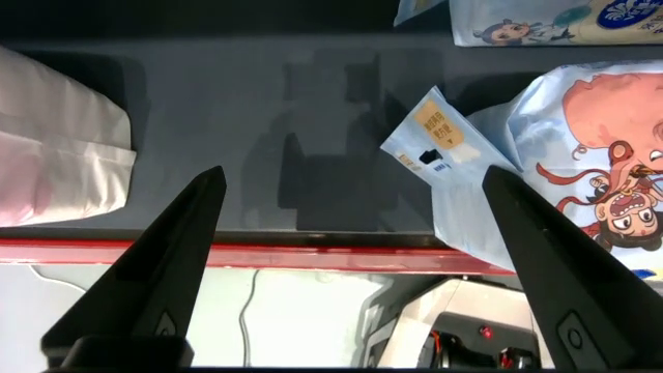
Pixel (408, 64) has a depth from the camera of 22.5 cm.
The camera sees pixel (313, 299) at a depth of 107.1 cm.
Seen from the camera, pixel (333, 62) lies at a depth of 22.7 cm.
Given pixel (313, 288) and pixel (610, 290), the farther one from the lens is pixel (313, 288).
